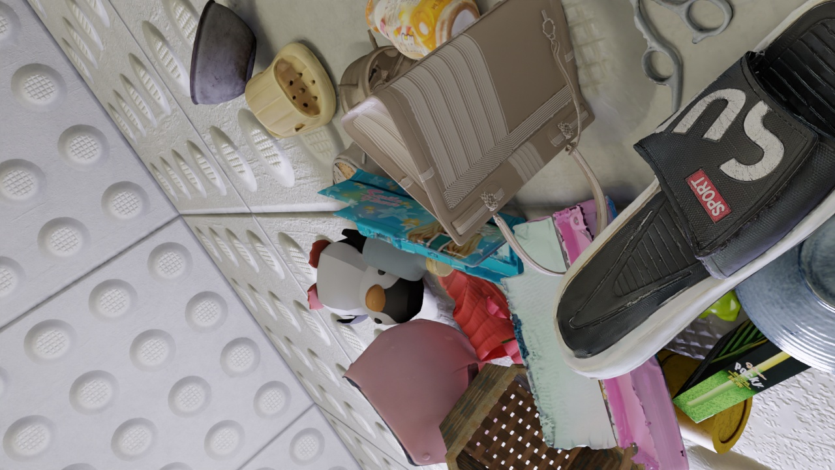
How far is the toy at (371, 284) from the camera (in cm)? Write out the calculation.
Opposite edges: (307, 291), (424, 291)
Physical size ≈ 18.6 cm
Apparent size = 424 - 307 = 117 px
Focal length ≈ 600 px
Depth = focal length × physical size / apparent size = 600 × 18.6 / 117 = 95.4 cm
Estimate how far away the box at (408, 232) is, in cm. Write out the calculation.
Opposite edges: (318, 192), (522, 271)
Physical size ≈ 24.4 cm
Apparent size = √((522 - 318)² + (271 - 192)²) = 219 px
Depth = focal length × physical size / apparent size = 600 × 24.4 / 219 = 66.8 cm
